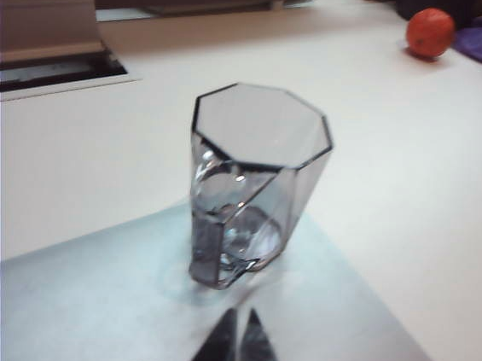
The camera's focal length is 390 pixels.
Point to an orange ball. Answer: column 430, row 32
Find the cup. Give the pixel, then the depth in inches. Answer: column 256, row 177, 7.5 inches
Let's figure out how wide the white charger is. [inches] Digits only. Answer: white charger not found
